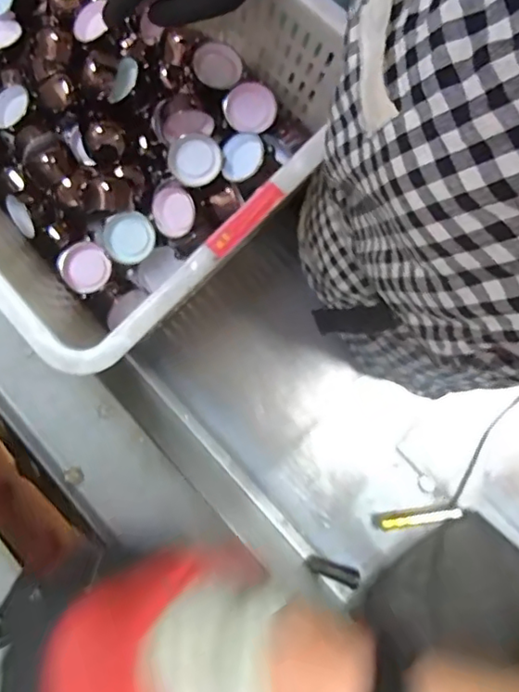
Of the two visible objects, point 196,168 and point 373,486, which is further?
point 373,486

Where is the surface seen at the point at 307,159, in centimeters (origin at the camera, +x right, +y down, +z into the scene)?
(3.7, -14.4, 42.4)

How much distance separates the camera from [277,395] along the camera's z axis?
0.78m

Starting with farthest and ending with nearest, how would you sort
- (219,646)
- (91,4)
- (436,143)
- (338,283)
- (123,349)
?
1. (91,4)
2. (338,283)
3. (123,349)
4. (219,646)
5. (436,143)

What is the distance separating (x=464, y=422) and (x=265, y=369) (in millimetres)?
246

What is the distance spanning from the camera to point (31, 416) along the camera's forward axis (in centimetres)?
54.5

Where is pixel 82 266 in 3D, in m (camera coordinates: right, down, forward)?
(-0.210, -0.095, 0.652)

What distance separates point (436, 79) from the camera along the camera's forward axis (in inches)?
8.15

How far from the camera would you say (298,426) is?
30.60 inches

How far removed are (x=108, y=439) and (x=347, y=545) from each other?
33.5 cm

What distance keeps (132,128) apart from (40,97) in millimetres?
127

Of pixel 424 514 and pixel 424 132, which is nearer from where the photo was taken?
pixel 424 132

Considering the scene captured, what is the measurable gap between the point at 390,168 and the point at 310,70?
0.32 meters

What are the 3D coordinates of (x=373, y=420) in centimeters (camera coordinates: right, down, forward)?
(13.5, 7.7, 78.9)

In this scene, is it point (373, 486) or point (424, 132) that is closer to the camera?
point (424, 132)

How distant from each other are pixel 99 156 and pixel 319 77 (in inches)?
10.84

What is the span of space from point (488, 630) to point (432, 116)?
53.0cm

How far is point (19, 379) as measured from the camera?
1.770 ft

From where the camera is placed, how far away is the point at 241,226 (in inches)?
16.71

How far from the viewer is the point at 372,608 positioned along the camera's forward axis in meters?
0.74

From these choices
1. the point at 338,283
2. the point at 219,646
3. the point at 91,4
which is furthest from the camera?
the point at 91,4

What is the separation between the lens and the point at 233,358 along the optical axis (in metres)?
0.77

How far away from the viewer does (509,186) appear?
20.2 centimetres
